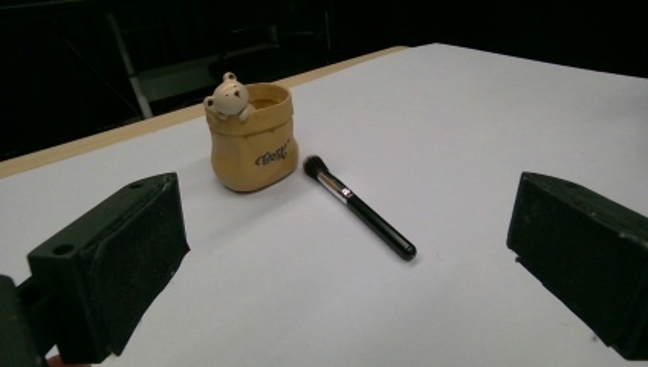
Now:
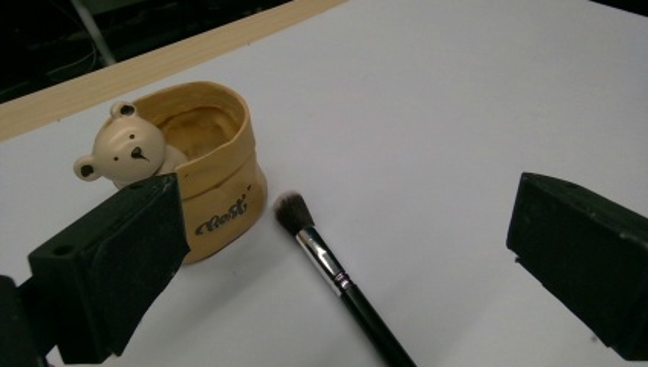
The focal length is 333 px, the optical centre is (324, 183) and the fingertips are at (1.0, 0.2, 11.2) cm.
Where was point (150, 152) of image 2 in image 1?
[242, 94]
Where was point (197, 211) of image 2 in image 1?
[258, 145]
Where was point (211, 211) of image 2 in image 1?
[266, 148]
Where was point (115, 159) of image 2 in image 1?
[226, 96]
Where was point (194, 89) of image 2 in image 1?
[258, 87]
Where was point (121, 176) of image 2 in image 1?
[224, 105]
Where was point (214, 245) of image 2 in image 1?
[264, 179]
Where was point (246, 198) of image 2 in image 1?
[286, 147]
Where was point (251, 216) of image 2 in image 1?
[288, 164]
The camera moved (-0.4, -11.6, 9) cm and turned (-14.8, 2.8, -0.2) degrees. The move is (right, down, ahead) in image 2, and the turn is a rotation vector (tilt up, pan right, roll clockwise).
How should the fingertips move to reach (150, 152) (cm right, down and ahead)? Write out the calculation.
Match in image 1: (242, 94)
Lens distortion: small
Corrected for the turn = (242, 94) rotated by (14.8, -2.8, 0.2) degrees = (214, -10)
Parallax in y = -10 - 152 = -162 px
Pixels from centre = -10 - 183 = -193 px
Depth = (focal length · move down - pixels from centre · move ahead) / parallax = (333 · (-11.6) - (-193) · 9) / (-162) = (-3862.8 - (-1737)) / (-162) = -2125.8 / (-162) = 13.1 cm
Right of the camera = (x - centre x) · depth / focal length = (150 - 324) · 13.1 / 333 = -6.8 cm
Down from the camera = (y - centre y) · depth / focal length = (152 - 183) · 13.1 / 333 = -1.2 cm
From the fingertips = (right, down, depth) - fingertips = (-6.8, -1.2, 13.1) - (1.0, 0.2, 11.2) = (-7.8, -1.4, 1.9) cm
Would the fingertips close on that exact spot? no
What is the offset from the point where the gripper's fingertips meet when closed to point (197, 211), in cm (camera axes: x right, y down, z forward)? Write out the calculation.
Match in image 1: (258, 145)
Lens distortion: small
Corrected for the turn = (258, 145) rotated by (14.8, -2.8, 0.2) degrees = (236, 52)
Parallax in y = 52 - 211 = -159 px
Pixels from centre = 52 - 183 = -131 px
Depth = (focal length · move down - pixels from centre · move ahead) / parallax = (333 · (-11.6) - (-131) · 9) / (-159) = (-3862.8 - (-1179)) / (-159) = -2683.8 / (-159) = 16.9 cm
Right of the camera = (x - centre x) · depth / focal length = (197 - 324) · 16.9 / 333 = -6.4 cm
Down from the camera = (y - centre y) · depth / focal length = (211 - 183) · 16.9 / 333 = 1.4 cm
From the fingertips = (right, down, depth) - fingertips = (-6.4, 1.4, 16.9) - (1.0, 0.2, 11.2) = (-7.4, 1.2, 5.7) cm
Would the fingertips close on that exact spot? no
